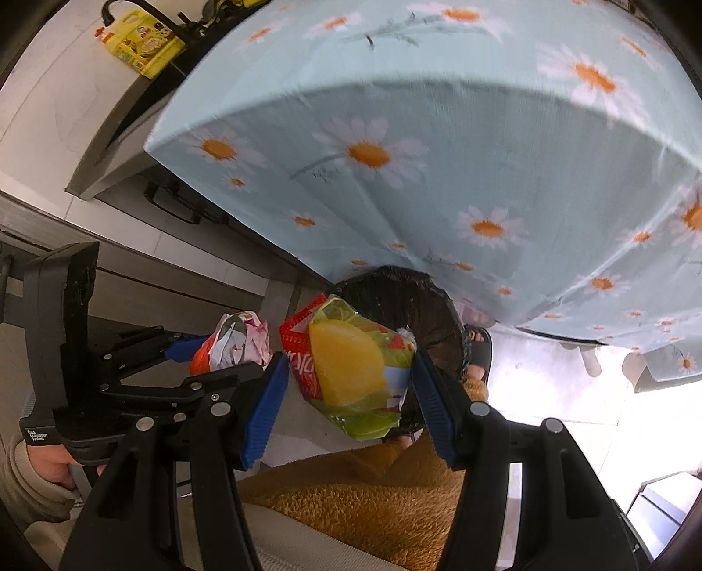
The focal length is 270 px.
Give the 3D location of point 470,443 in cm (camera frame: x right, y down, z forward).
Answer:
(3.6, 4.5, 6.5)

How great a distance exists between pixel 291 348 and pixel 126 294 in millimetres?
730

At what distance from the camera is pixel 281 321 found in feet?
3.463

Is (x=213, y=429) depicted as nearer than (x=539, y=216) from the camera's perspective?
Yes

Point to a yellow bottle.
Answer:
[140, 42]

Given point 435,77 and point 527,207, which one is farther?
point 527,207

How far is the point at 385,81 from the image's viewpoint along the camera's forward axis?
79mm

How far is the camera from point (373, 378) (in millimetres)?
102

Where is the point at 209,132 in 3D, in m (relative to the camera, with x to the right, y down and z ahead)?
(-0.087, -0.099, 0.131)

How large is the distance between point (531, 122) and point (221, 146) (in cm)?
17.7

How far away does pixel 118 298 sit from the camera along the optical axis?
1.754 feet

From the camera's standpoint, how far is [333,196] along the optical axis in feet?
0.660

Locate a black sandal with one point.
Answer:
[475, 351]

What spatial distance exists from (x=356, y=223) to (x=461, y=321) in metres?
0.219

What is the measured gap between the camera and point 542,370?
70.8 centimetres

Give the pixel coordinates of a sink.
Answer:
[131, 101]

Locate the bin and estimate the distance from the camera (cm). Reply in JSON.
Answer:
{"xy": [417, 307], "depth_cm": 43.9}

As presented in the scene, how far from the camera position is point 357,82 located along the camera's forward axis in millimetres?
83

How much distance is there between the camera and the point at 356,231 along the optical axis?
27.6 centimetres

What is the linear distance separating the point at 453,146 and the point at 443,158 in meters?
0.011

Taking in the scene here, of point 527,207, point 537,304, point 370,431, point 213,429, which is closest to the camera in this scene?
point 213,429
